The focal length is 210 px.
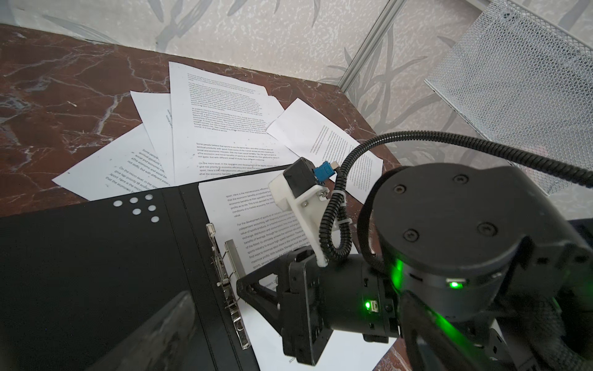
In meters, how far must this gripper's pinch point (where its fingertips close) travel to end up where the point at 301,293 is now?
0.06

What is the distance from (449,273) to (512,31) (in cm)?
65.8

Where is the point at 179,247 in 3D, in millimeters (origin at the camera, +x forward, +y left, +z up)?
(241, 135, -68)

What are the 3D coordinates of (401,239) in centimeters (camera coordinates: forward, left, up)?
(9.4, -4.8, -2.3)

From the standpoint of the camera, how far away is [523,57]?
0.46 meters

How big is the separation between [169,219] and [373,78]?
755 millimetres

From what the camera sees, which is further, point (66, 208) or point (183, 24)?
point (183, 24)

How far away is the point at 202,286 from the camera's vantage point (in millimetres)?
230

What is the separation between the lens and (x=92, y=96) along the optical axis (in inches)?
11.78

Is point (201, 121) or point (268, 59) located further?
point (268, 59)

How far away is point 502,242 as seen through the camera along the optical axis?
3.10 inches

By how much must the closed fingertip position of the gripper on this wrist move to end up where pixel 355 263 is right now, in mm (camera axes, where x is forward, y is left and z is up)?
(72, -48, -8)

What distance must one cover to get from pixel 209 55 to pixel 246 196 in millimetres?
383

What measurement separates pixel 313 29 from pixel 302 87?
14.5 cm

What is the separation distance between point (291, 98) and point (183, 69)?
25.8 centimetres

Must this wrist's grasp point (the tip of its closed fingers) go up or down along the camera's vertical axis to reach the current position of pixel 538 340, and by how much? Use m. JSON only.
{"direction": "down", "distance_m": 0.023}

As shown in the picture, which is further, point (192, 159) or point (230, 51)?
point (230, 51)

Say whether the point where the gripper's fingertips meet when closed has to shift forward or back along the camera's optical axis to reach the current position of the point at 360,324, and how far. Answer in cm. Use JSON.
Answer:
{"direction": "forward", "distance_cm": 5.9}

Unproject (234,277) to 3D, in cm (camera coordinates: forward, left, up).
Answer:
(24.5, 7.3, -10.2)

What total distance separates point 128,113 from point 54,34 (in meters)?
0.18

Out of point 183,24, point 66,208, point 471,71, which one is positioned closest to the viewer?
point 66,208

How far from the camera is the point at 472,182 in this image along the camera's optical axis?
0.10 meters

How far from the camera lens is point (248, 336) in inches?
8.83

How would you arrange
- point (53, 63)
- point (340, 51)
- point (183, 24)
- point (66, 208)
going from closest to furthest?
point (66, 208), point (53, 63), point (183, 24), point (340, 51)

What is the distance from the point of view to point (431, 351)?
0.07m

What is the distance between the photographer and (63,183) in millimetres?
226

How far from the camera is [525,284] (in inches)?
3.80
